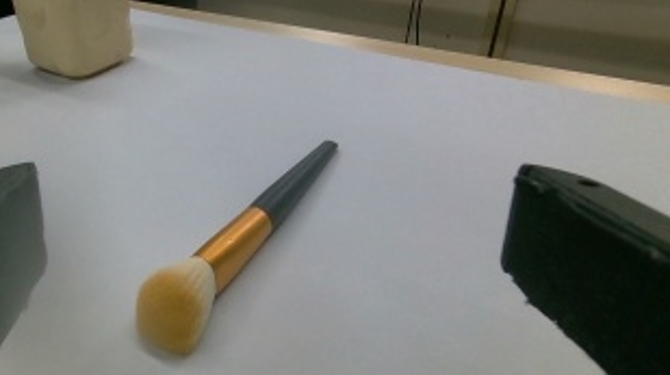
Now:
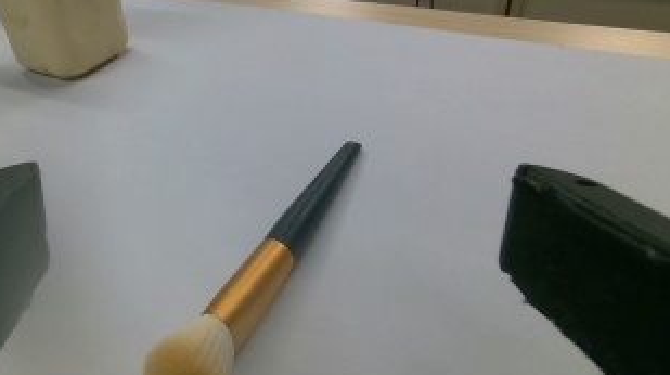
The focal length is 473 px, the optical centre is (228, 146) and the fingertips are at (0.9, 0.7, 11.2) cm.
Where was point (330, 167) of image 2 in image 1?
[309, 159]
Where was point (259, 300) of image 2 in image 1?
[239, 254]
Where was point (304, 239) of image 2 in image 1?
[283, 212]
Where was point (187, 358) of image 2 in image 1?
[176, 284]
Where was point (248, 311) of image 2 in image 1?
[229, 261]
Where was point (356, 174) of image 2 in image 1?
[333, 166]
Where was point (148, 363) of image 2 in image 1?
[141, 291]
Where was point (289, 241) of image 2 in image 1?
[269, 211]
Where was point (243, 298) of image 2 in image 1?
[227, 249]
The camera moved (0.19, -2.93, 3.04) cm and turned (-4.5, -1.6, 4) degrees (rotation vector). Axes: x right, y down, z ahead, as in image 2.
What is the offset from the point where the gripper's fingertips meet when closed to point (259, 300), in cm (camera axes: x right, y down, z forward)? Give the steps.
Match in image 1: (239, 254)
Lens distortion: small
Corrected for the turn = (239, 254) rotated by (4.5, 1.6, -4) degrees = (258, 214)
Shift in y = 214 - 300 = -86 px
Pixels from centre = 214 - 146 = 68 px
Depth = (focal length * move down - pixels from centre * move ahead) / shift = (473 * (-2.93) - 68 * 3.04) / (-86) = (-1385.89 - 206.72) / (-86) = -1592.61 / (-86) = 18.5 cm
Right of the camera = (x - centre x) * depth / focal length = (259 - 228) * 18.5 / 473 = 1.2 cm
Down from the camera = (y - centre y) * depth / focal length = (300 - 146) * 18.5 / 473 = 6.0 cm
Offset = (right, down, depth) - fingertips = (1.2, 6.0, 18.5) - (0.9, 0.7, 11.2) = (0.3, 5.3, 7.3) cm
Between the fingers? no
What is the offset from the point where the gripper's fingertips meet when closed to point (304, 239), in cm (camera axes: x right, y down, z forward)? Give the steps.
Match in image 1: (283, 212)
Lens distortion: small
Corrected for the turn = (283, 212) rotated by (4.5, 1.6, -4) degrees = (299, 170)
Shift in y = 170 - 239 = -69 px
Pixels from centre = 170 - 146 = 24 px
Depth = (focal length * move down - pixels from centre * move ahead) / shift = (473 * (-2.93) - 24 * 3.04) / (-69) = (-1385.89 - 72.96) / (-69) = -1458.85 / (-69) = 21.1 cm
Right of the camera = (x - centre x) * depth / focal length = (304 - 228) * 21.1 / 473 = 3.4 cm
Down from the camera = (y - centre y) * depth / focal length = (239 - 146) * 21.1 / 473 = 4.1 cm
Offset = (right, down, depth) - fingertips = (3.4, 4.1, 21.1) - (0.9, 0.7, 11.2) = (2.5, 3.4, 9.9) cm
Between the fingers? no
